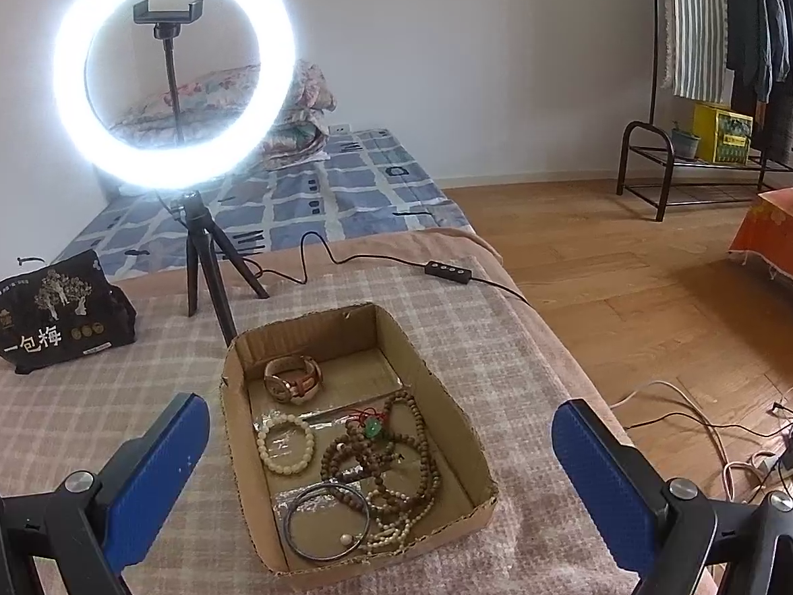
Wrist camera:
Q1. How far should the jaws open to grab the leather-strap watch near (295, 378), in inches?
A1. ~2.3in

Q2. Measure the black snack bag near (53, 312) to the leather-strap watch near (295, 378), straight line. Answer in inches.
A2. ~14.3in

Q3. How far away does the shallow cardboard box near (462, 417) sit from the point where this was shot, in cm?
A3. ~30.5cm

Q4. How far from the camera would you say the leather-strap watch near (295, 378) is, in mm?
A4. ~428mm

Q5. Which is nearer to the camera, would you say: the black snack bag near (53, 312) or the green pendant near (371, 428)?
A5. the green pendant

